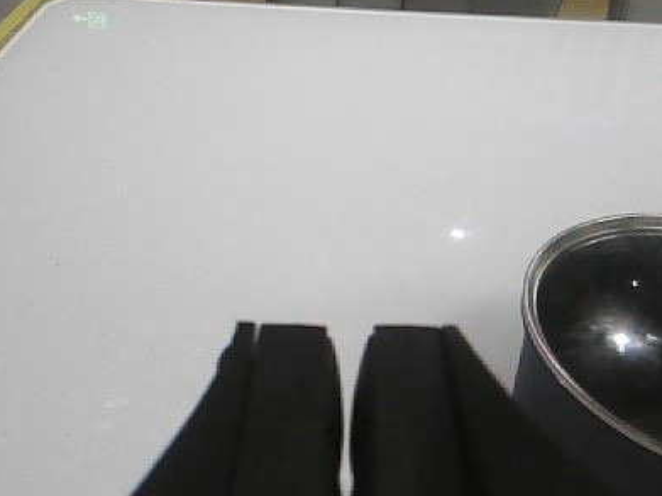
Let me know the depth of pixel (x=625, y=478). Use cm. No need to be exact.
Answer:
34 cm.
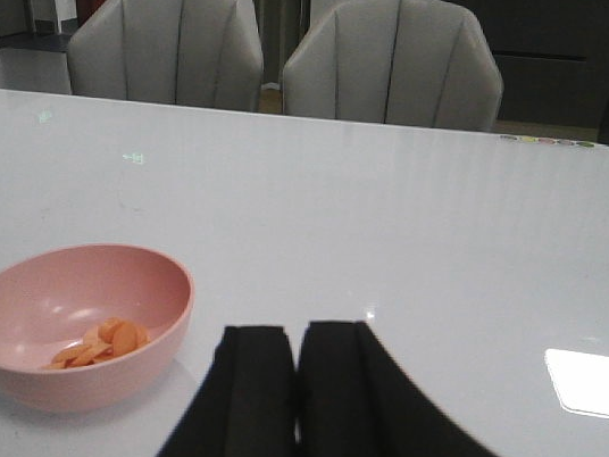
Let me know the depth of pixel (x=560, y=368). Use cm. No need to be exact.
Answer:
40 cm.
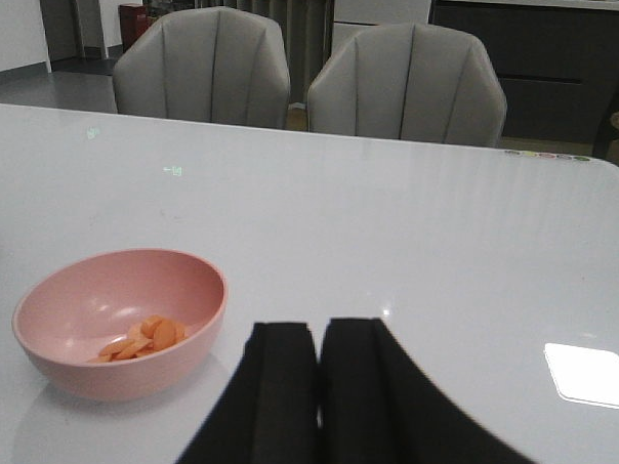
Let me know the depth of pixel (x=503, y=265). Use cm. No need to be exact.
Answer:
52 cm.
